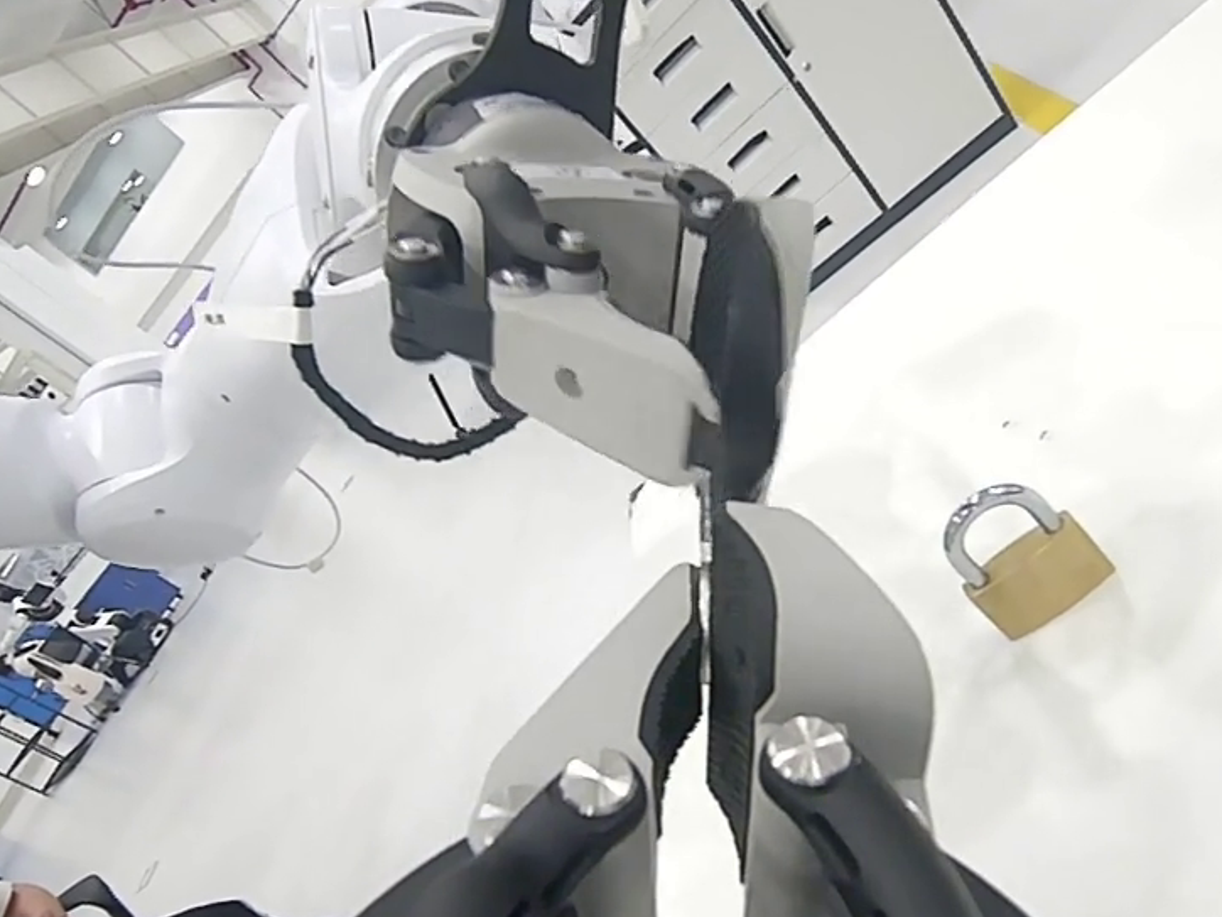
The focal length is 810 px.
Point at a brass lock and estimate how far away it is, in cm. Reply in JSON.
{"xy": [1052, 566], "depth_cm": 28.1}
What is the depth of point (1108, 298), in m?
0.365
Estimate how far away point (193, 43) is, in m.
5.360
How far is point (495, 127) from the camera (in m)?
0.193
